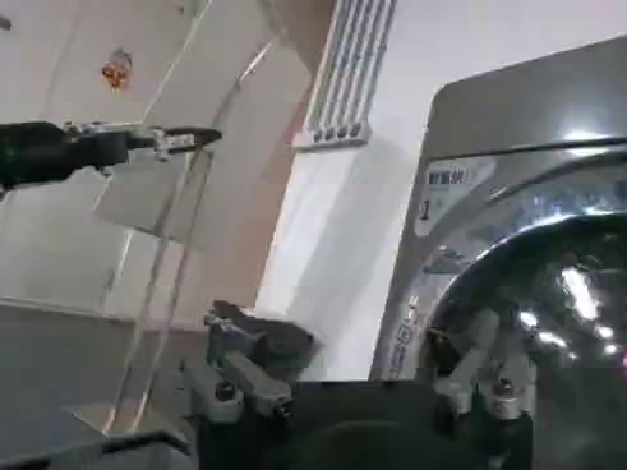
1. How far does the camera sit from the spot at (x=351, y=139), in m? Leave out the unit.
2.09
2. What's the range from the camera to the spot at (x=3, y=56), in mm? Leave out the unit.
2191
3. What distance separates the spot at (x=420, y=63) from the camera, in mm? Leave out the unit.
1956
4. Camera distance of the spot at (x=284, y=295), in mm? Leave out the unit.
2135
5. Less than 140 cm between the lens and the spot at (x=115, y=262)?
No
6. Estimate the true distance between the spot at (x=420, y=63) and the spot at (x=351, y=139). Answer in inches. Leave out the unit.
19
